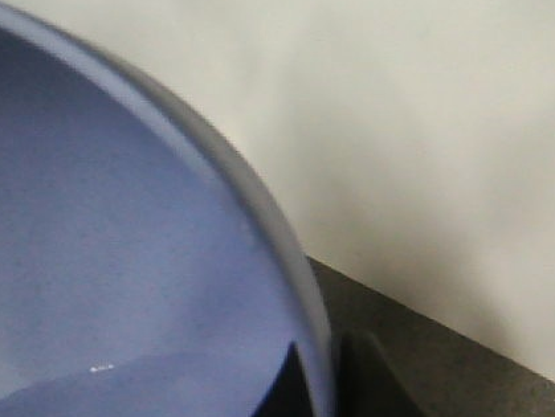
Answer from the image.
What's nearer the camera in this picture, the spot at (472,268) or the spot at (537,150)?
The spot at (537,150)

Which lies at the greater depth: the spot at (492,36) or the spot at (380,111)?
The spot at (380,111)

Do you think the spot at (412,62) or the spot at (239,326) is closer to the camera?
The spot at (239,326)

How far back from the lens is the spot at (359,97) in cm?
36.6 cm

